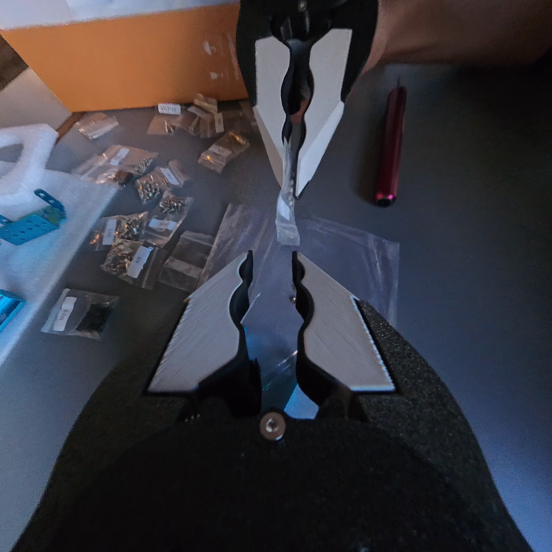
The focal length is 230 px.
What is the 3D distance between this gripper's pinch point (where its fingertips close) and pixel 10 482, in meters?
0.248

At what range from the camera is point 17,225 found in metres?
0.223

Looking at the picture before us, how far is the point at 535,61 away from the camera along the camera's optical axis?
27.8 centimetres

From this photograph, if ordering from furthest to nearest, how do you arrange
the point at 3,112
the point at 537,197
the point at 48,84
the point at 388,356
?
1. the point at 3,112
2. the point at 48,84
3. the point at 537,197
4. the point at 388,356

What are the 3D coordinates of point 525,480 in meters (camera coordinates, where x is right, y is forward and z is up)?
(0.158, 0.147, -0.129)

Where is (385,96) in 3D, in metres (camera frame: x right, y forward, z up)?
(0.138, 0.293, 0.228)

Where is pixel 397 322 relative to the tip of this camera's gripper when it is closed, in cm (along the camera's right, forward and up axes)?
(9.9, 3.6, -5.2)

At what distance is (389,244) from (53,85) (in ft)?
1.475

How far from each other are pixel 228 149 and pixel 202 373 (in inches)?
10.80

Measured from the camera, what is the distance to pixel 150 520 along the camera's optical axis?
1.54 inches

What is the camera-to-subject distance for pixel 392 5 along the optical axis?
0.734ft

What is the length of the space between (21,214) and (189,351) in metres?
0.325

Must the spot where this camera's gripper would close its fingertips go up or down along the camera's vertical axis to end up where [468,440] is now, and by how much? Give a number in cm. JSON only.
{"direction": "down", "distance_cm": 5.2}

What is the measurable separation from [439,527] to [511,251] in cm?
25.4

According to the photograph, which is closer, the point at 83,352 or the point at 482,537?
the point at 482,537

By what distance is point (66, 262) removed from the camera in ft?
0.759

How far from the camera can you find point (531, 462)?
0.491 feet

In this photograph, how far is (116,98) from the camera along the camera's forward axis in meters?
0.308

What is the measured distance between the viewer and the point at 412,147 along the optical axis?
258 mm

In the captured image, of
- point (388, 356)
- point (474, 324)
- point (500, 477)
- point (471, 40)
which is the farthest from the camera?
point (471, 40)

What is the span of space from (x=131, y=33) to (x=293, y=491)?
0.395m

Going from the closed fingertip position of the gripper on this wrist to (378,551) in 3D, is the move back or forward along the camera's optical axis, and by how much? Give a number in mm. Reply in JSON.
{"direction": "back", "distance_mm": 116}

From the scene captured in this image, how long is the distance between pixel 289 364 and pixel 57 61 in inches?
16.81

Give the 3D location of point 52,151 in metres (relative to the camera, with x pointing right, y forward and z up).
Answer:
(-0.287, 0.298, 0.160)

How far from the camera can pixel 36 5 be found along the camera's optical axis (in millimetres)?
230

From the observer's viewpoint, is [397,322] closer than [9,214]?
Yes

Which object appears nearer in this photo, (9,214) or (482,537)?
(482,537)
